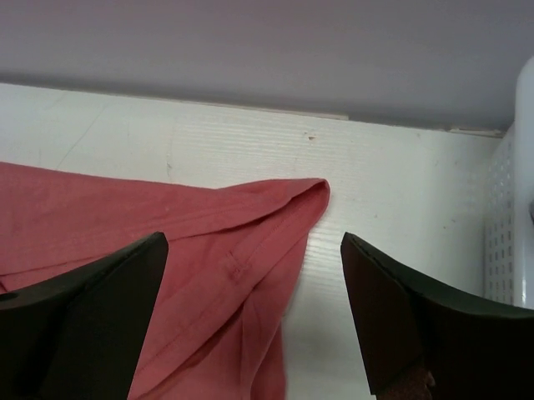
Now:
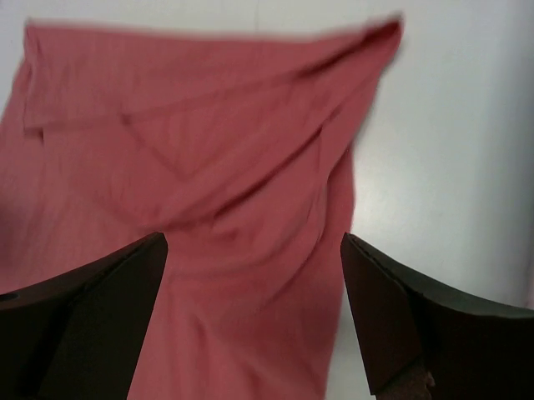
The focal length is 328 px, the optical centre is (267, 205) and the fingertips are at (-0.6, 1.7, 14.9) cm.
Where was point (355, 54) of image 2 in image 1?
[282, 213]
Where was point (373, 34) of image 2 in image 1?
[300, 193]
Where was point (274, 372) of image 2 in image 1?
out of view
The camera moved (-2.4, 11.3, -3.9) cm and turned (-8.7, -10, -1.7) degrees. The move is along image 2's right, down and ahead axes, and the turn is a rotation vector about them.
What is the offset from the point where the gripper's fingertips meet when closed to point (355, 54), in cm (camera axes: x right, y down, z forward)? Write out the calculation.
Match in image 1: (282, 213)
Lens distortion: small
With the camera's turn undone = (282, 213) rotated by (8.7, 10, 1.7) degrees = (341, 164)
Parallax in y = 164 - 54 = 110 px
Pixels from centre = 164 - 205 = -41 px
Depth = (focal length * move down - pixels from centre * move ahead) / parallax = (328 * 11.3 - (-41) * (-3.9)) / 110 = (3706.4 - 159.9) / 110 = 3546.5 / 110 = 32.2 cm
Right of the camera: about 8.8 cm
Down from the camera: about -15.0 cm
From the fingertips = (right, down, depth) - fingertips = (8.8, -15.0, 32.2) - (-0.6, 1.7, 14.9) = (9.4, -16.7, 17.3) cm
Between the fingers? no
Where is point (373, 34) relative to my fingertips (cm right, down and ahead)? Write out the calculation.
Match in image 1: (300, 193)
Lens distortion: small
With the camera's turn undone = (300, 193) rotated by (8.7, 10, 1.7) degrees = (362, 143)
Parallax in y = 143 - 34 = 109 px
Pixels from centre = 143 - 205 = -62 px
Depth = (focal length * move down - pixels from centre * move ahead) / parallax = (328 * 11.3 - (-62) * (-3.9)) / 109 = (3706.4 - 241.8) / 109 = 3464.6 / 109 = 31.8 cm
Right of the camera: about 10.4 cm
Down from the camera: about -16.8 cm
From the fingertips = (right, down, depth) - fingertips = (10.4, -16.8, 31.8) - (-0.6, 1.7, 14.9) = (11.0, -18.5, 16.9) cm
Between the fingers? no
